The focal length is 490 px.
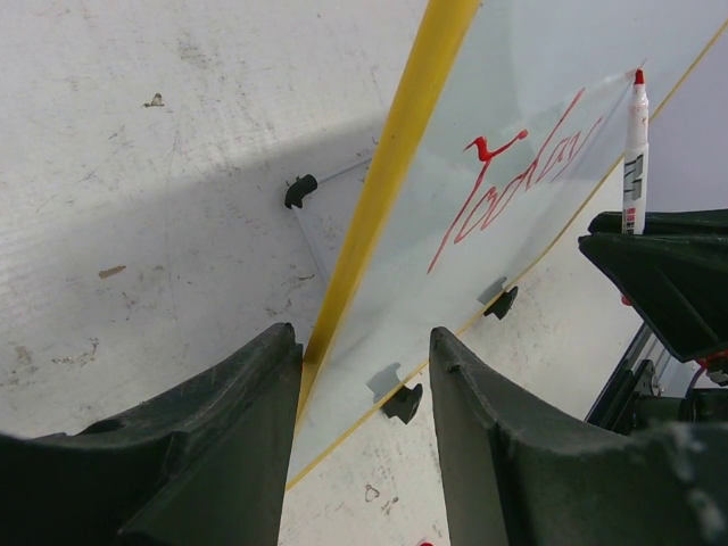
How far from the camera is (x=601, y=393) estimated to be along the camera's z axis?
1.899ft

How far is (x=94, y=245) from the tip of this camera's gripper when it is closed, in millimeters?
154

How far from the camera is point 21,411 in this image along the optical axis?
0.21 m

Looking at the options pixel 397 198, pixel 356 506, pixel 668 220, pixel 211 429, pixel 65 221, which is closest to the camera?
pixel 211 429

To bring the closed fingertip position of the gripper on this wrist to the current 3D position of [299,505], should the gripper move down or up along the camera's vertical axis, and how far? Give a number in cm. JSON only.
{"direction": "down", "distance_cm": 12.0}

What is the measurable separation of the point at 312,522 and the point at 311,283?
0.15 metres

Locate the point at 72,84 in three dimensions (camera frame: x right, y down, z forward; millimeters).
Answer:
(-137, -88, 234)

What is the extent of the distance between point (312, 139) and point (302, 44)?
6.4cm

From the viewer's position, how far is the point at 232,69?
29.1 centimetres

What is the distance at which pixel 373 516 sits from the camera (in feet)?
1.08

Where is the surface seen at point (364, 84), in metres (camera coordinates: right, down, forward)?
(0.001, -0.138, 0.363)

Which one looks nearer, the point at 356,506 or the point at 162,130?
the point at 162,130

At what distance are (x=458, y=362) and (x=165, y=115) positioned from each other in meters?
0.22

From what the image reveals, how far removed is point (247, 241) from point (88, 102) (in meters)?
0.10

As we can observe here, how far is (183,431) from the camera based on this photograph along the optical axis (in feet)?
0.23

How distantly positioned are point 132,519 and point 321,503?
0.27m

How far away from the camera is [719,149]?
699mm

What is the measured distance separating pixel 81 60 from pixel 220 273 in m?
0.12

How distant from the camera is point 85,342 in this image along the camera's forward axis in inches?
8.91

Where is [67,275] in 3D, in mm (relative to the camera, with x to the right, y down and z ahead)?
(-134, 1, 224)

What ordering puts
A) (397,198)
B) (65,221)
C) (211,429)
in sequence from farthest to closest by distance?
(65,221)
(397,198)
(211,429)

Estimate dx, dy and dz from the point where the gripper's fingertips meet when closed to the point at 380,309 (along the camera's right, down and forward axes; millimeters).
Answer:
(6, -7, 2)

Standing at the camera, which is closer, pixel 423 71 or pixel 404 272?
pixel 423 71

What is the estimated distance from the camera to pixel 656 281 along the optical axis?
245mm

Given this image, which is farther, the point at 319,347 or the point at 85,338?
the point at 85,338

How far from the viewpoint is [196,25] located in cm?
27.9

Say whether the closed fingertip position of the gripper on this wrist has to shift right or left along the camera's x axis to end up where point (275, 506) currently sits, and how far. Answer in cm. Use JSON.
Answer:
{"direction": "left", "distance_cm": 2.0}
